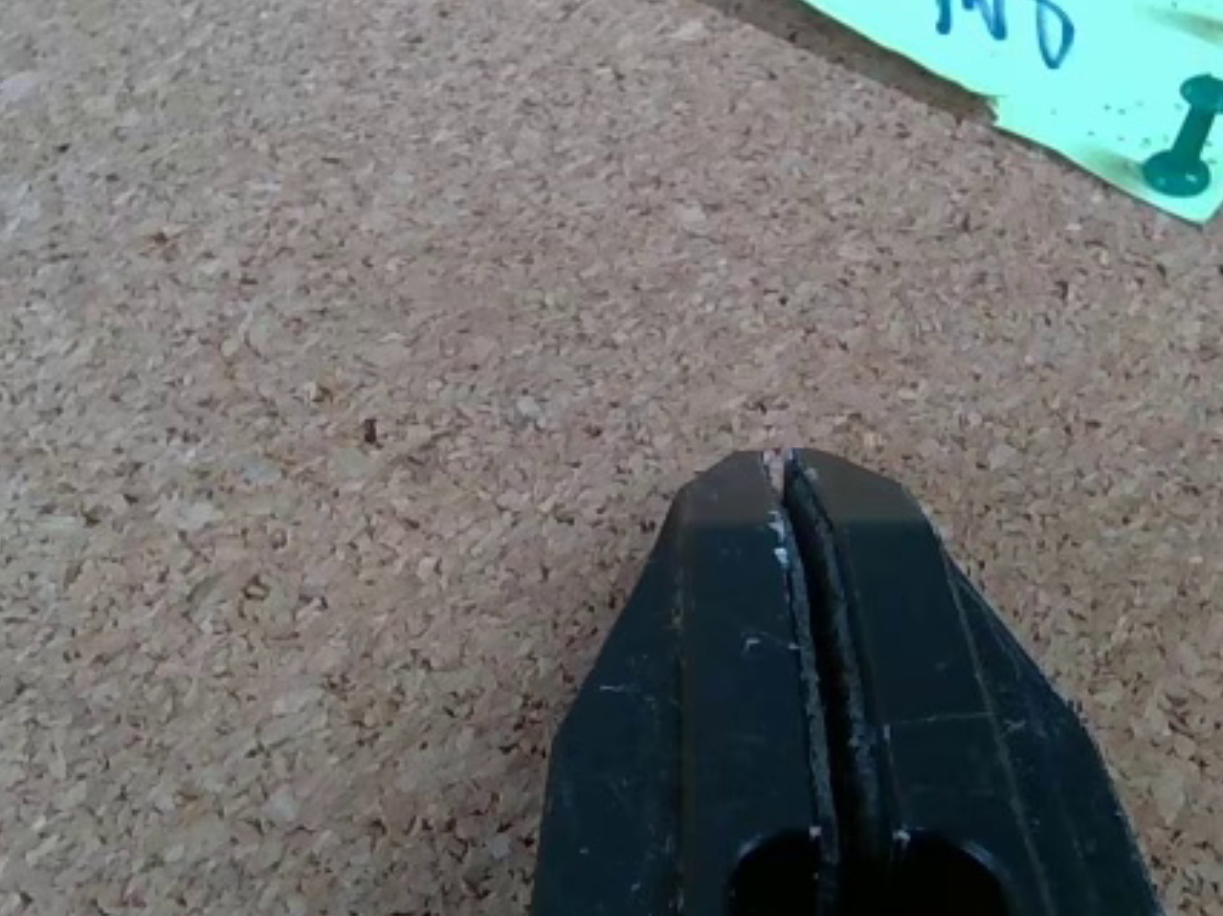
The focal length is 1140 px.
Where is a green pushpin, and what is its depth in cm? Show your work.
Location: (1178, 173)
Edge pixels: (1166, 194), (1221, 80)
Apparent span = √((1221 - 1166)² + (194 - 80)²) = 127 px
Physical span ≈ 1.5 cm
Distance from the camera = focal length · physical span / apparent span = 1140 · 1.5 / 127 = 13.5 cm
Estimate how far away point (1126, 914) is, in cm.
5.7
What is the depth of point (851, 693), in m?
0.07
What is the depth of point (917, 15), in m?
0.16
